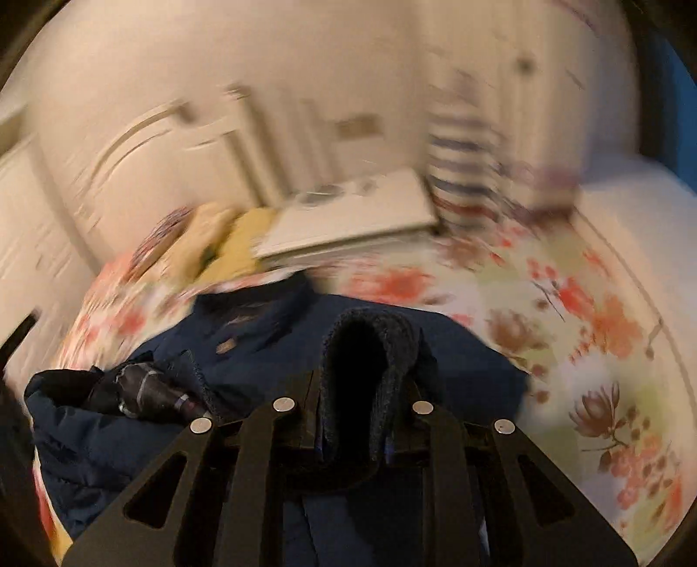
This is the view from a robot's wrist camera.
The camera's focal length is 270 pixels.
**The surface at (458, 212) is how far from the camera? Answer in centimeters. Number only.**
67

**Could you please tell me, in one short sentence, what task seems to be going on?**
The gripper seems to be handling or folding a garment.

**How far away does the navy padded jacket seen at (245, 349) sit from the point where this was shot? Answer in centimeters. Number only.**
24

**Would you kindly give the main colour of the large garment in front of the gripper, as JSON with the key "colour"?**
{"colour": "navy blue"}

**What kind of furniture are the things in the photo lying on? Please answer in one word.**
Bed

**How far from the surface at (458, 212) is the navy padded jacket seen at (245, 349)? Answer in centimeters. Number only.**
65

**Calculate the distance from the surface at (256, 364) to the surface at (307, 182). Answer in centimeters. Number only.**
94

